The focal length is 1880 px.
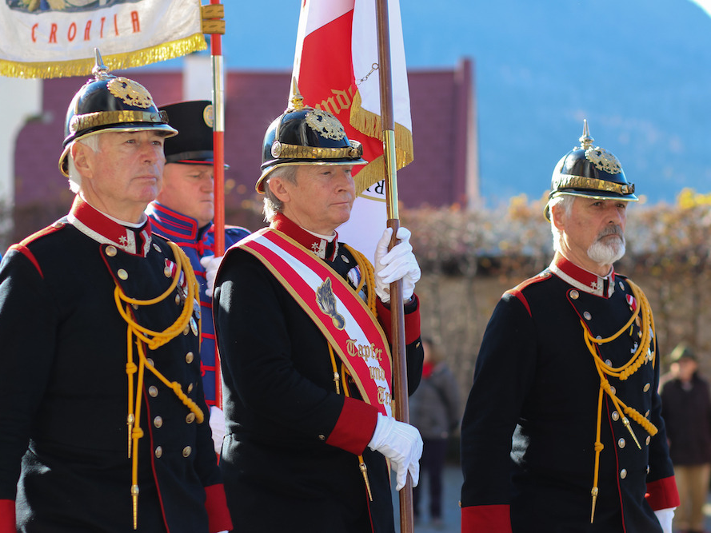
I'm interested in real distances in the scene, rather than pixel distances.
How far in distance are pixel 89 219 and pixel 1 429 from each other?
87 cm

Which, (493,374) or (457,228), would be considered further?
(457,228)

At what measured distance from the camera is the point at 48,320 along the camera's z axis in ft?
16.1

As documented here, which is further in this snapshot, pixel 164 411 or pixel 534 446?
pixel 534 446

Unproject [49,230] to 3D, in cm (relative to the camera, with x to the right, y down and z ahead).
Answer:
(-85, -10, 522)

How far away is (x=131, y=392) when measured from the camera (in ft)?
16.6

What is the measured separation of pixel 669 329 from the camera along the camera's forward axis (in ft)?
79.6

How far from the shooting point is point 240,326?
5619 mm

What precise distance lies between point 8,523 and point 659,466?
3.23 metres

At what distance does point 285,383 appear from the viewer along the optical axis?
546cm

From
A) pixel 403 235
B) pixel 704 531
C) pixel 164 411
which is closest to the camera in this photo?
pixel 164 411

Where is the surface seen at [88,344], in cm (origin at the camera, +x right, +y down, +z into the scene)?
(-71, 21, 501)

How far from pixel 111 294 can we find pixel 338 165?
1.21 metres

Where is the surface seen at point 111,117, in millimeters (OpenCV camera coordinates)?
(-684, -417, 5273)

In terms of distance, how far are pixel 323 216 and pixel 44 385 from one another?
157cm

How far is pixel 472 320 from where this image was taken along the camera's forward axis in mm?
25871

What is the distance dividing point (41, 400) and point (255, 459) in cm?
103

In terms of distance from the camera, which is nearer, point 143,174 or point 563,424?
point 143,174

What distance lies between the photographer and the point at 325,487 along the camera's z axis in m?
5.74

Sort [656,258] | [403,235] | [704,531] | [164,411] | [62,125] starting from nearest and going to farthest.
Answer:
[164,411]
[403,235]
[704,531]
[656,258]
[62,125]

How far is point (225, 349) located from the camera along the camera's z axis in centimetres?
573

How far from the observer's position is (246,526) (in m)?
5.78

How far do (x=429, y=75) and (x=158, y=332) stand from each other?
32.4m
